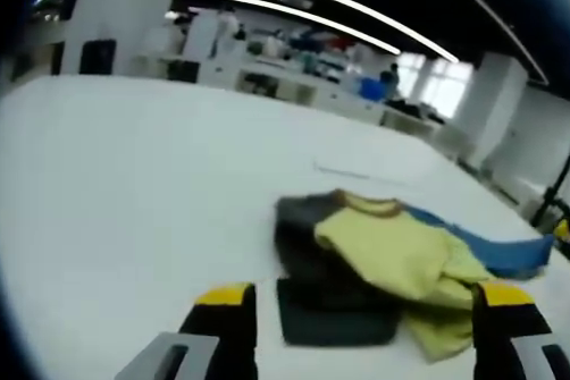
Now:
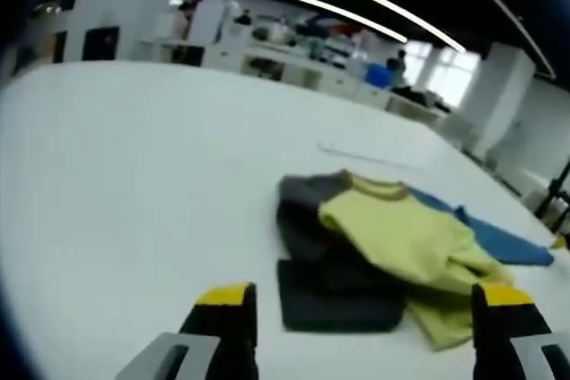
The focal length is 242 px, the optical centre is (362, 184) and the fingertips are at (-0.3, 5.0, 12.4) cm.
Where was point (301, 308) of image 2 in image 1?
[299, 325]
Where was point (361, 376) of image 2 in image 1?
out of view
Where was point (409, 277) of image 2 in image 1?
[402, 293]
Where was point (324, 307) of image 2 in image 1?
[321, 323]
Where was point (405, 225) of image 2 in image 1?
[399, 241]
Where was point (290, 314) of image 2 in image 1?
[289, 330]
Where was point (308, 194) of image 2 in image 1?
[304, 215]
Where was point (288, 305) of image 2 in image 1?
[287, 322]
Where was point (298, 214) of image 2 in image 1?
[294, 235]
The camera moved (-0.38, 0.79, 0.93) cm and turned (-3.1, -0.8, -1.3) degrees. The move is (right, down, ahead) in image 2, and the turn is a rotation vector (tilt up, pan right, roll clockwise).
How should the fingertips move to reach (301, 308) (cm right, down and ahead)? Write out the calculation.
Match in image 1: (299, 325)
Lens distortion: too large to triangulate
Estimated depth ≈ 16.8 cm
Right of the camera ≈ -4.8 cm
Down from the camera ≈ 9.8 cm
From the fingertips = (right, down, depth) − fingertips = (-4.8, 9.8, 16.8) − (-0.3, 5.0, 12.4) = (-4.5, 4.8, 4.4) cm
If I closed now, would that point be between the fingertips? no
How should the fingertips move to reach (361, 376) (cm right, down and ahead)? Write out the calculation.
Match in image 1: out of view, so can't triangulate
Estimated depth ≈ 14.0 cm
Right of the camera ≈ -0.1 cm
Down from the camera ≈ 14.5 cm
From the fingertips = (right, down, depth) − fingertips = (-0.1, 14.5, 14.0) − (-0.3, 5.0, 12.4) = (0.2, 9.5, 1.6) cm
If I closed now, would that point be between the fingertips? no
